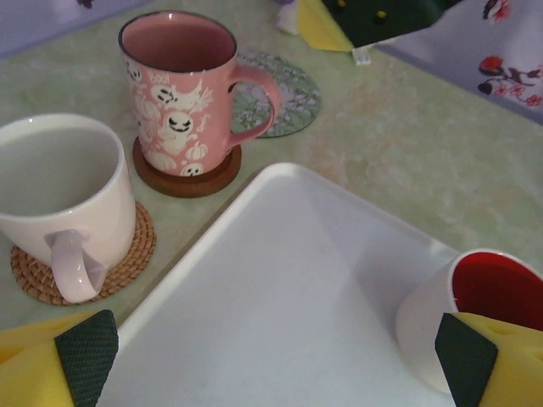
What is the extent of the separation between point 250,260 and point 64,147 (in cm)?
16.3

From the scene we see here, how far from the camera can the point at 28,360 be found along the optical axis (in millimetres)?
64

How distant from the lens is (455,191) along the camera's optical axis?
385 mm

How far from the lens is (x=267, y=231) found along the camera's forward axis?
1.012 ft

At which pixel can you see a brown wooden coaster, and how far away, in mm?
[182,181], 317 mm

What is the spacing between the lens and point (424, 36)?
57.8cm

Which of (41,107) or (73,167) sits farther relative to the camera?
(41,107)

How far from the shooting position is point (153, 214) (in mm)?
304

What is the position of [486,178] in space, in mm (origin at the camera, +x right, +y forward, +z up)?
(265, 407, 31)

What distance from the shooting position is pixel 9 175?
203 mm

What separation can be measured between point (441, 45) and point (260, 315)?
1.853 ft

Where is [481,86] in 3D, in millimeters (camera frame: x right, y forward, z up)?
(368, 579, 206)

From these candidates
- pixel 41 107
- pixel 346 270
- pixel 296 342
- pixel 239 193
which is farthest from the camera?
pixel 41 107

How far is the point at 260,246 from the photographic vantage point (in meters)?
0.30

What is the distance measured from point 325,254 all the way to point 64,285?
20.6cm

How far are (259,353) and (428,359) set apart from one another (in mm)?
119

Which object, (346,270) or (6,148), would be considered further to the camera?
(346,270)

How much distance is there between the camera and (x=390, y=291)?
29.2 centimetres
